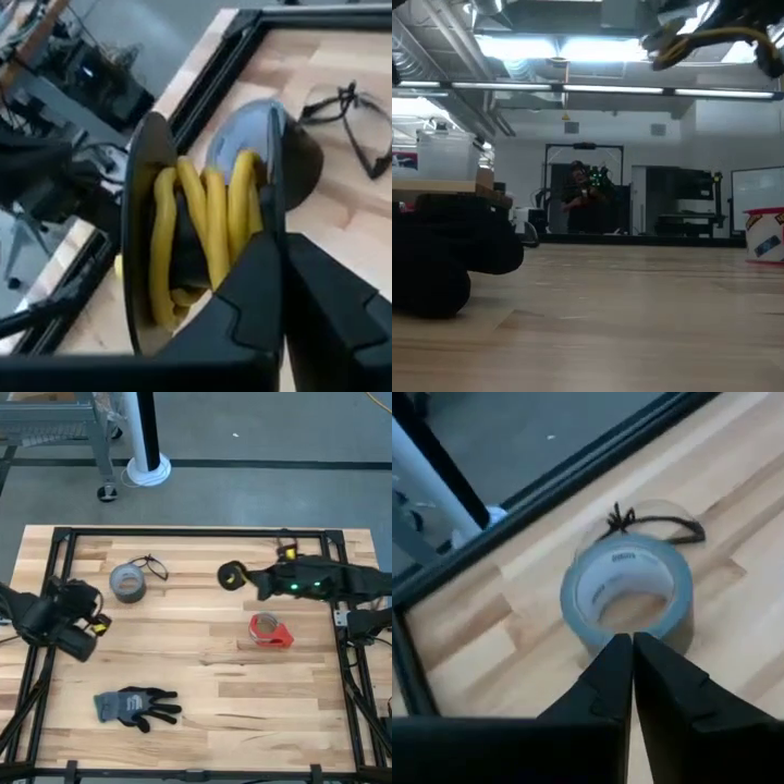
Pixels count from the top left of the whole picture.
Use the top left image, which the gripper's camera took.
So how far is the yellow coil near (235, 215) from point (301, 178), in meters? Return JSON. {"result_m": 0.380}
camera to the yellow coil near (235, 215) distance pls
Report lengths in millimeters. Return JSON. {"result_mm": 111}
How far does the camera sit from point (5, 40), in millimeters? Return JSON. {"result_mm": 2074}
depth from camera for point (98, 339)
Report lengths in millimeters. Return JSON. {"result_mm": 632}
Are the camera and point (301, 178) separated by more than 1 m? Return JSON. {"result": false}
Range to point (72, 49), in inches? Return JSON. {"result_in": 98.5}
